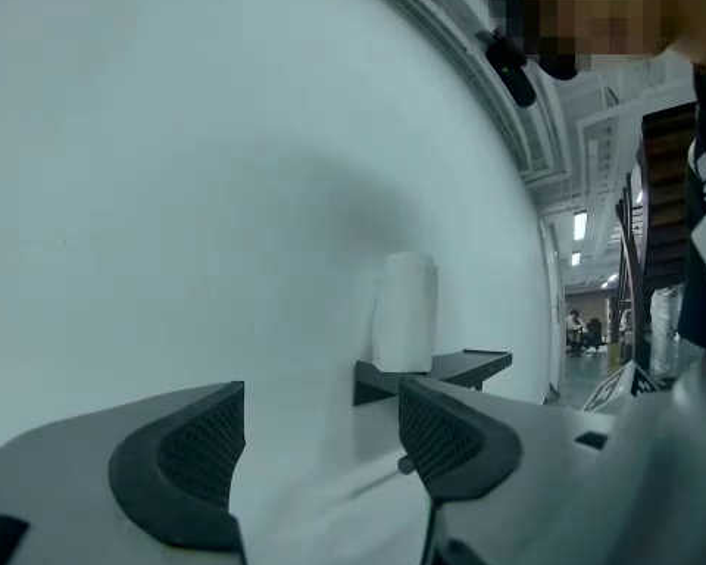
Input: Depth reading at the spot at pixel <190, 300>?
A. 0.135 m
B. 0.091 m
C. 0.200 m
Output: A.
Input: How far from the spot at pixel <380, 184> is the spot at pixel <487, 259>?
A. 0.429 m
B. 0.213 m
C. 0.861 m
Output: A.
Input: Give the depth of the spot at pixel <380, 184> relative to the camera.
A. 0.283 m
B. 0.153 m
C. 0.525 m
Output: A.
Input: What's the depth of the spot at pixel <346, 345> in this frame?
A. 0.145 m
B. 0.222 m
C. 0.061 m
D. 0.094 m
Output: B.
